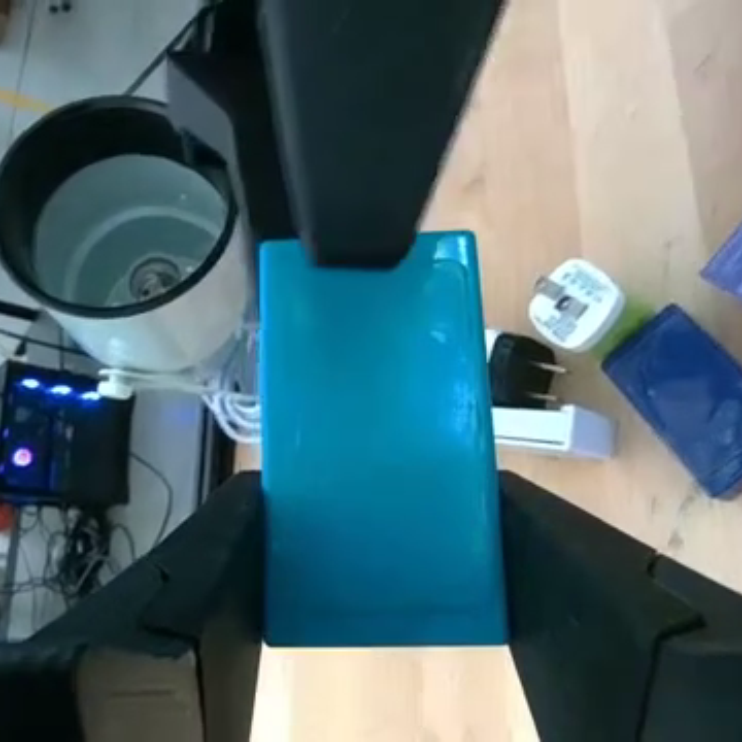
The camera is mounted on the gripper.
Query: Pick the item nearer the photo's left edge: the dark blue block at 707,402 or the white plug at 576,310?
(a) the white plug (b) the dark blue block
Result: a
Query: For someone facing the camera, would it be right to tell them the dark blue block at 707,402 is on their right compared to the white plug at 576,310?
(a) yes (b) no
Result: b
